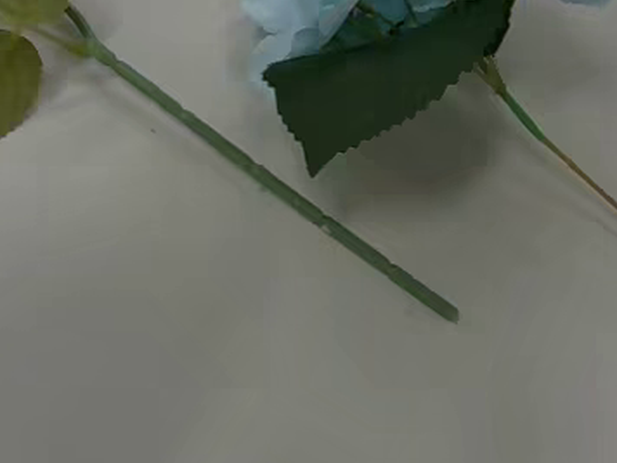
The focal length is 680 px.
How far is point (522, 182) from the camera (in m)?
0.317
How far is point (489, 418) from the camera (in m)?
0.248
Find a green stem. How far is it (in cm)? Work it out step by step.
Location: (94, 49)
Opposite edges: (76, 27), (450, 320)
Apparent size = √((450 - 76)² + (320 - 27)²) = 475 px
True size ≈ 18.4 cm
Distance from the camera = focal length · true size / apparent size = 680 · 18.4 / 475 = 26.3 cm
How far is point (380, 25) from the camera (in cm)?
27.6
